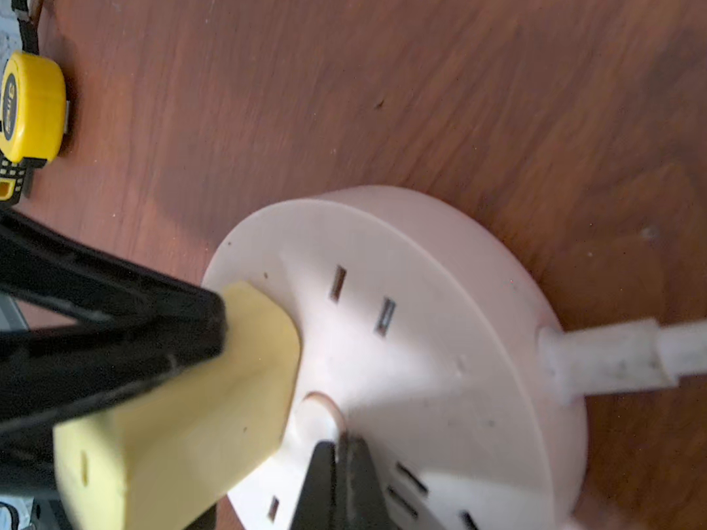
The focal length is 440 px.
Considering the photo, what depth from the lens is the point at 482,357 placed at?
0.269 feet

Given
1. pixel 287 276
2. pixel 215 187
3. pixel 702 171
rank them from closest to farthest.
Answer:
1. pixel 702 171
2. pixel 287 276
3. pixel 215 187

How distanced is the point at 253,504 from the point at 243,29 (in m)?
0.140

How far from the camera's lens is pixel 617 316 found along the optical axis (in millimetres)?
93

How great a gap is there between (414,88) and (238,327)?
0.072 meters

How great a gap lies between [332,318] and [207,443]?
0.116 feet

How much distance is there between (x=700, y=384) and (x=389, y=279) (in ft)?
0.202

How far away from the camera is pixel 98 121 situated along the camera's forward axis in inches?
8.66

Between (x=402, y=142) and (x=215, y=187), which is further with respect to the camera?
(x=215, y=187)

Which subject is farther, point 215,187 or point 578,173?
point 215,187

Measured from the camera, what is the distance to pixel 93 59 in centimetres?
21.8

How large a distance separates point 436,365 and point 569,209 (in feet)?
0.141

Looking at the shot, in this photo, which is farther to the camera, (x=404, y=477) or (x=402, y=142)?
(x=402, y=142)

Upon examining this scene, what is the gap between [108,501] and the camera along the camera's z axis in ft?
0.295

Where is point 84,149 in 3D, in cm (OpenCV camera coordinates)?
(-14.6, -5.9, 23.2)

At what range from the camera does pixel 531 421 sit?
3.12 inches

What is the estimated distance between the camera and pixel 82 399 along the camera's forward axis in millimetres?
81

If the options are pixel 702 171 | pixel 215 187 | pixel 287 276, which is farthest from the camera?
pixel 215 187

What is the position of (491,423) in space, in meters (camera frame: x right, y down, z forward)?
(0.025, 0.026, 0.083)

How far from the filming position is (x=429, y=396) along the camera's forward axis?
0.089m

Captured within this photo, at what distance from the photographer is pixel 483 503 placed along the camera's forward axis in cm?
8.6

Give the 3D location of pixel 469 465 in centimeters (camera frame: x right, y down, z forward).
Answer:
(2.1, 3.4, 8.6)

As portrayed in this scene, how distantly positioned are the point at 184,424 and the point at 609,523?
9.1 cm
